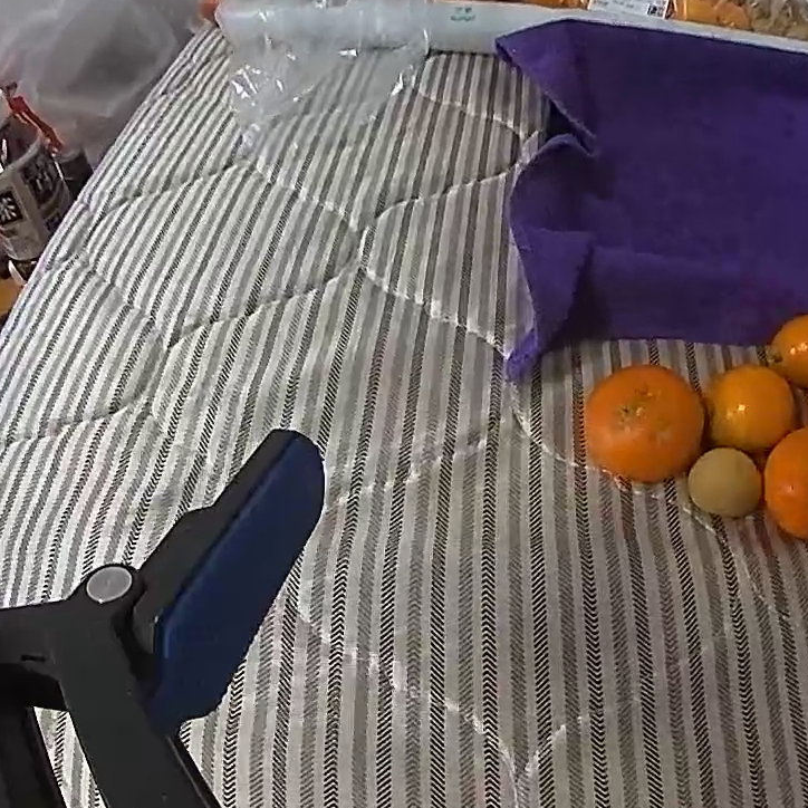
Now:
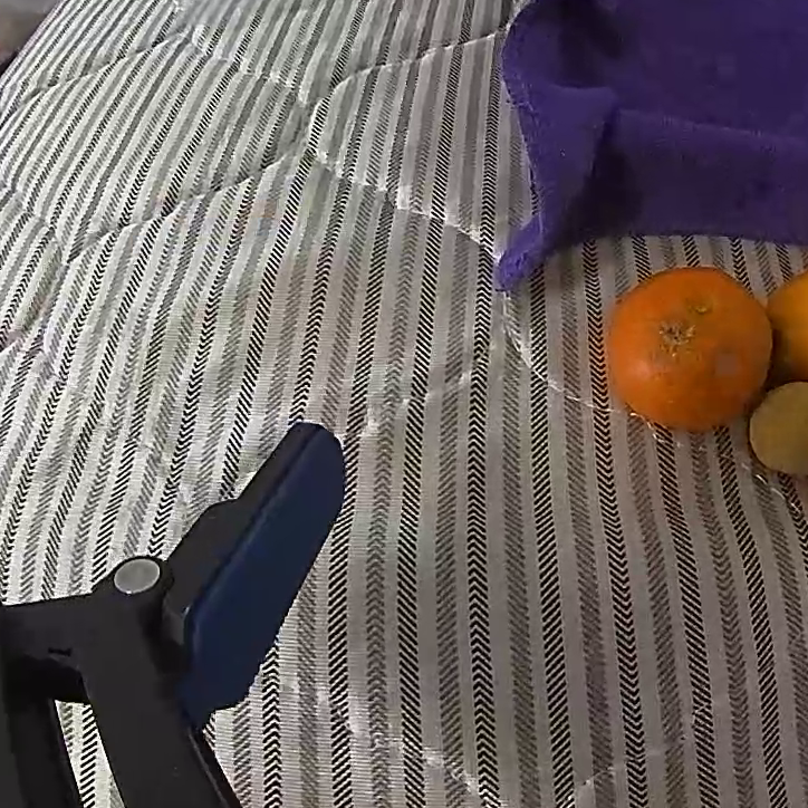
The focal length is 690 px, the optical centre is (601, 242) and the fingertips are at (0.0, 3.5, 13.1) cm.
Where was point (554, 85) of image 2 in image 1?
[544, 228]
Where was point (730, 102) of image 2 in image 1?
[697, 224]
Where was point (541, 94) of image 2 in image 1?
[534, 236]
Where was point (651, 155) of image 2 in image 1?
[621, 281]
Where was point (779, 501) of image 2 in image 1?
[710, 534]
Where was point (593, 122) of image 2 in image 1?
[574, 258]
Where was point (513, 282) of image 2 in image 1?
[518, 375]
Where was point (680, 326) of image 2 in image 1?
[632, 407]
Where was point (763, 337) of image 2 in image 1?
[696, 416]
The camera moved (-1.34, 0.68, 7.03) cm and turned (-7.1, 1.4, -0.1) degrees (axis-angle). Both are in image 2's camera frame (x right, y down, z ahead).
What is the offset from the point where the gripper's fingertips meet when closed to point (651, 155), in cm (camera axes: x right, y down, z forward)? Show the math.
Same point in image 1: (621, 281)
Lens distortion: small
Corrected for the turn = (621, 281) rotated by (7.1, -1.4, 0.1) degrees = (604, 195)
Parallax in x = 604 - 651 = -47 px
Pixels from centre = 604 - 601 = 3 px
Depth = (focal length · move right - pixels from centre · move ahead) / parallax = (690 · (-1.34) - 3 · 7.03) / (-47) = (-924.6 - 21.09) / (-47) = -945.69 / (-47) = 20.1 cm
Right of the camera = (x - centre x) · depth / focal length = (651 - 601) · 20.1 / 690 = 1.5 cm
Down from the camera = (y - centre y) · depth / focal length = (155 - 242) · 20.1 / 690 = -2.5 cm
From the fingertips = (right, down, depth) - fingertips = (1.5, -2.5, 20.1) - (0.0, 3.5, 13.1) = (1.5, -6.0, 7.0) cm
Would closing now pinch that exact spot? no
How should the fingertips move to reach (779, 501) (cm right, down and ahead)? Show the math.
Same point in image 1: (710, 534)
Lens distortion: large, but it has little effect on this depth
Corrected for the turn = (710, 534) rotated by (7.1, -1.4, 0.1) degrees = (688, 437)
Parallax in x = 688 - 779 = -91 px
Pixels from centre = 688 - 601 = 87 px
Depth = (focal length · move right - pixels from centre · move ahead) / parallax = (690 · (-1.34) - 87 · 7.03) / (-91) = (-924.6 - 611.61) / (-91) = -1536.21 / (-91) = 16.9 cm
Right of the camera ≈ 4.7 cm
Down from the camera ≈ 6.8 cm
From the fingertips = (right, down, depth) - fingertips = (4.7, 6.8, 16.9) - (0.0, 3.5, 13.1) = (4.7, 3.3, 3.8) cm
Would closing now pinch that exact spot? no
